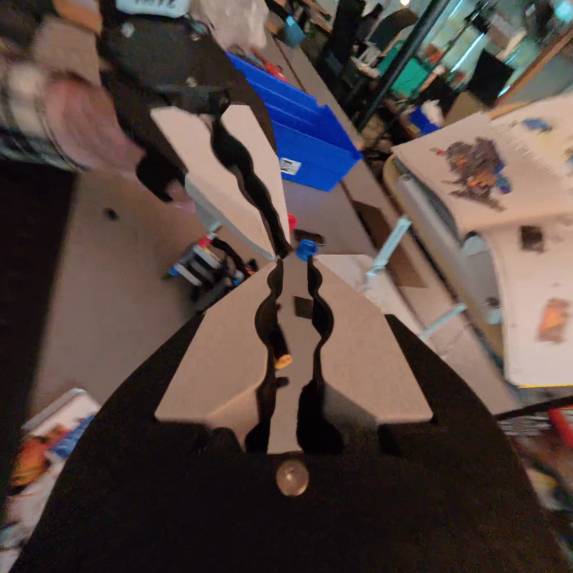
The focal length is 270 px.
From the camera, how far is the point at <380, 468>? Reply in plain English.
The camera is separated from the point at <380, 468> by 5.0 cm.

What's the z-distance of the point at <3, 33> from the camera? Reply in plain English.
The point at <3, 33> appears at a camera distance of 48.3 cm.

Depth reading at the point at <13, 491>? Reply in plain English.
Looking through the camera, the point at <13, 491> is about 18.0 cm away.

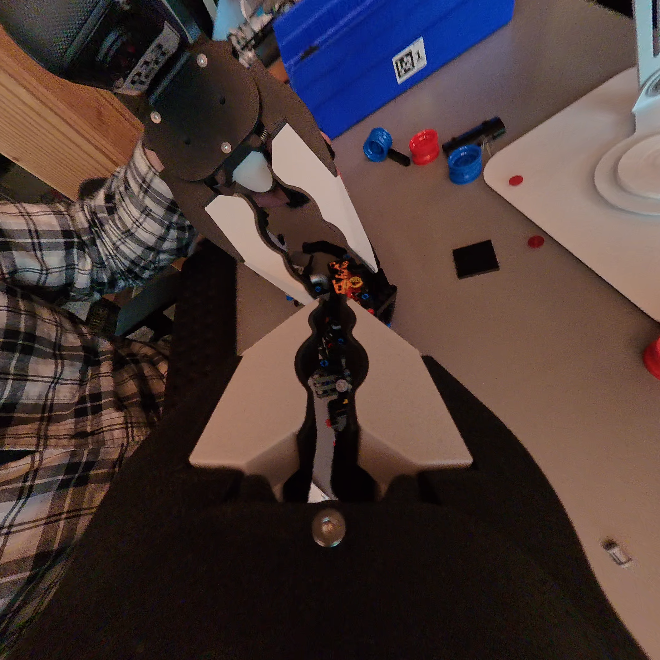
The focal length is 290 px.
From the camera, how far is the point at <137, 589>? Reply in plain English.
The camera is separated from the point at <137, 589> by 4.3 cm.

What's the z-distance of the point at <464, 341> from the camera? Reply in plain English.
The point at <464, 341> appears at a camera distance of 23.1 cm.

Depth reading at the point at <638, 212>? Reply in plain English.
Looking through the camera, the point at <638, 212> is about 20.5 cm away.

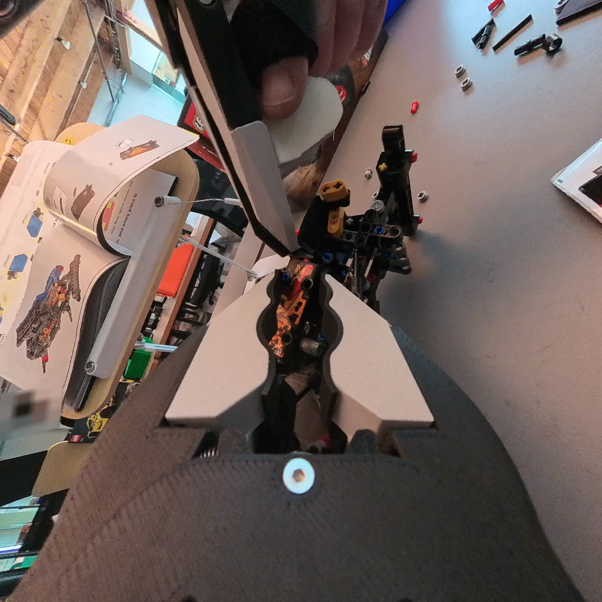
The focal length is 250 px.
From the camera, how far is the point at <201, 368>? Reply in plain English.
The camera is separated from the point at <201, 368> by 7.7 cm.

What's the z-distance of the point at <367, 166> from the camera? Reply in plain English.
The point at <367, 166> appears at a camera distance of 29.3 cm.

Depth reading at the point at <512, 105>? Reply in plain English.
Looking through the camera, the point at <512, 105> is about 17.4 cm away.

